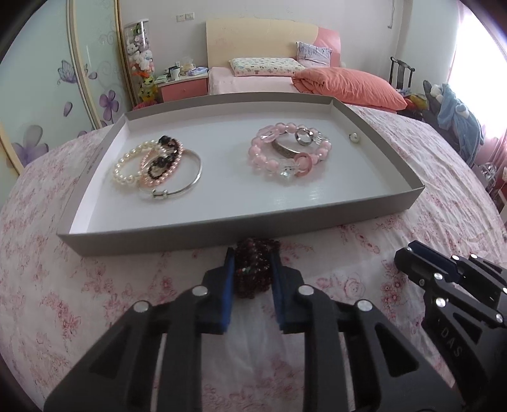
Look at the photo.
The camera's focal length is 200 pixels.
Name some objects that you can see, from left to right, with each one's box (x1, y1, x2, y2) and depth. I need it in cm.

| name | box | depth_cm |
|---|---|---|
| white pearl bracelet | [112, 140, 166, 185] | 16.3 |
| silver ring | [139, 148, 202, 199] | 15.6 |
| pink bead bracelet | [140, 138, 183, 187] | 18.9 |
| pink nightstand | [157, 73, 208, 102] | 145.9 |
| pink bead bracelet | [248, 123, 332, 177] | 17.3 |
| silver ring | [271, 140, 301, 158] | 19.5 |
| pink pillow | [293, 67, 407, 111] | 86.3 |

